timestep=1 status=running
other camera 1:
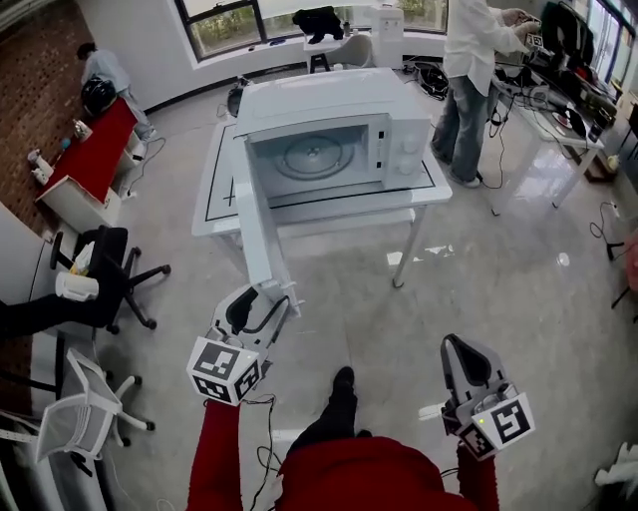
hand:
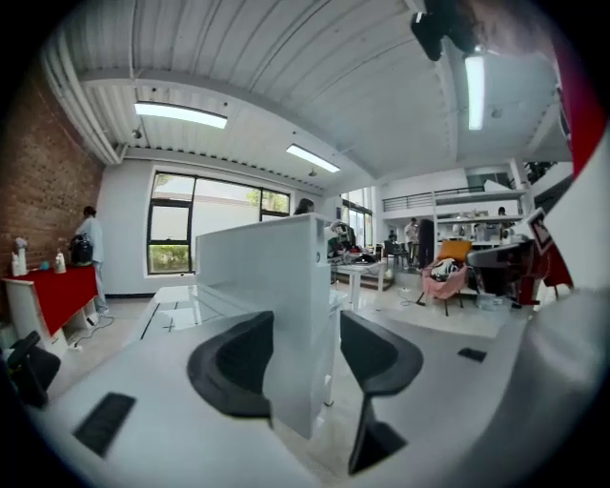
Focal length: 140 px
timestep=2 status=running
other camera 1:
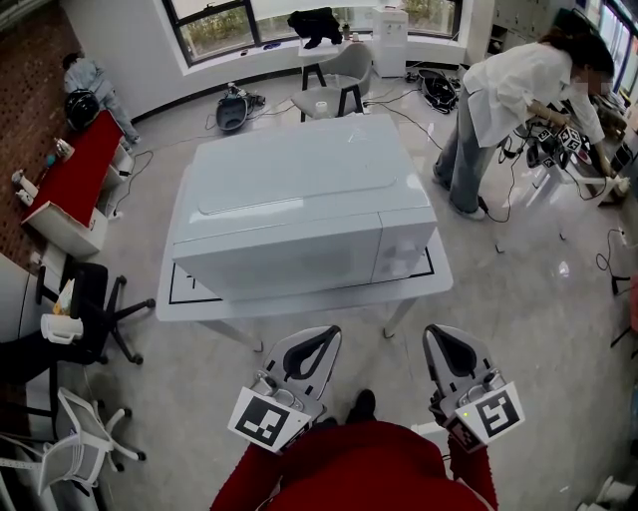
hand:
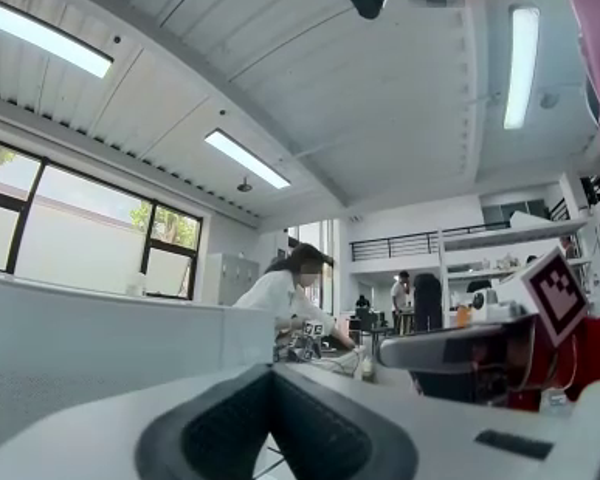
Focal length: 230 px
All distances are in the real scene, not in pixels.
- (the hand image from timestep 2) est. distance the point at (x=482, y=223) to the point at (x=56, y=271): 9.99 m
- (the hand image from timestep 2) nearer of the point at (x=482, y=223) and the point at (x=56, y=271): the point at (x=56, y=271)
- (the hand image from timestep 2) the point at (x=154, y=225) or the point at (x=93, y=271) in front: the point at (x=93, y=271)
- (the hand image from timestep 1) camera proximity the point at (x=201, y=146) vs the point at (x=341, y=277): the point at (x=201, y=146)
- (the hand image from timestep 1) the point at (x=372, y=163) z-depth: 2.96 m
